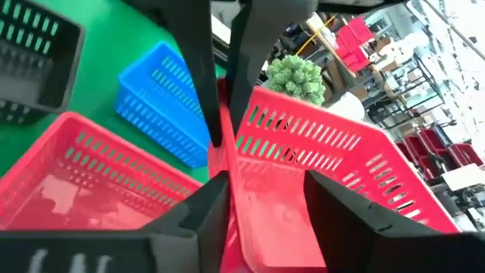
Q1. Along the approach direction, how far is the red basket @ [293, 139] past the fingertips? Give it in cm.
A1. 9.1 cm.

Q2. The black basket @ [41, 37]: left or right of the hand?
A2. Left.

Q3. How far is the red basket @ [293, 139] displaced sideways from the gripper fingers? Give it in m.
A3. Right by 0.030 m.

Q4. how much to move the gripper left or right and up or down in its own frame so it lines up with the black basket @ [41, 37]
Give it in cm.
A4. Left by 20.7 cm, up by 6.5 cm.

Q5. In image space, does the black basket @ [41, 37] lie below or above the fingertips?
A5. Above.

